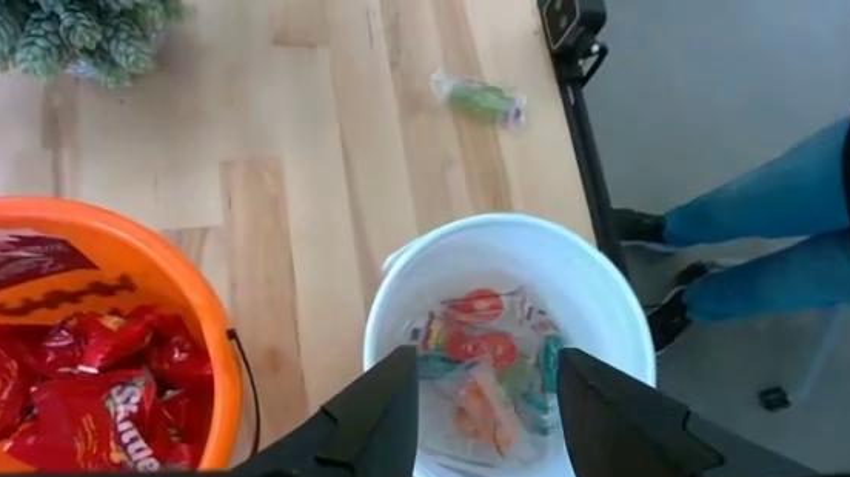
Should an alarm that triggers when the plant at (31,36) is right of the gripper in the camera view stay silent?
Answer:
yes
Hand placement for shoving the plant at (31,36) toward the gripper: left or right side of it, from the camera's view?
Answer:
left
